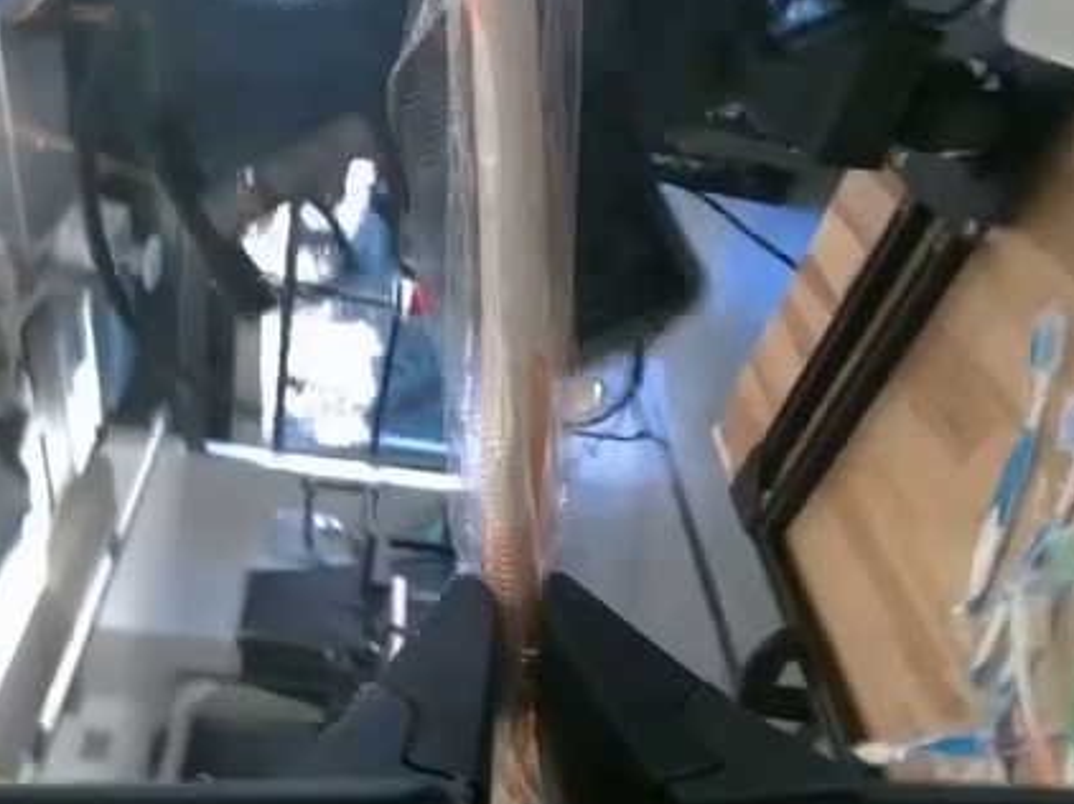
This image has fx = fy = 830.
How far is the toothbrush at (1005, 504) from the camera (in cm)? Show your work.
Real span ≈ 18.8 cm
Opposite edges: (977, 614), (1055, 311)
Span in the image = sqrt((1055 - 977)^2 + (614 - 311)^2) = 313 px
Depth = focal length * real span / span in the image = 830 * 18.8 / 313 = 49.9 cm
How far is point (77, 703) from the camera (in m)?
3.844
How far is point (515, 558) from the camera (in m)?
0.099
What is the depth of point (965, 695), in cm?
50.6
